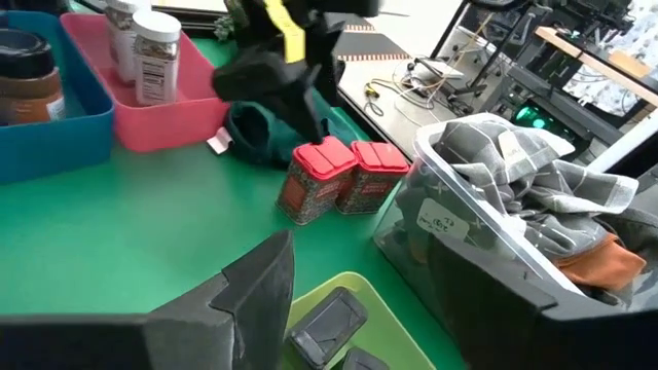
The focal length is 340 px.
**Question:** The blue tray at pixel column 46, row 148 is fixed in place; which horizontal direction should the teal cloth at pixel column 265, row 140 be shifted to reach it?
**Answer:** left

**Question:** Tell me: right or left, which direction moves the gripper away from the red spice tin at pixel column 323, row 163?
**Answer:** right

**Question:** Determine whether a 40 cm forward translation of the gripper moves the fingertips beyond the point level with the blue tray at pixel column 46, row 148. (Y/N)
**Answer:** Y

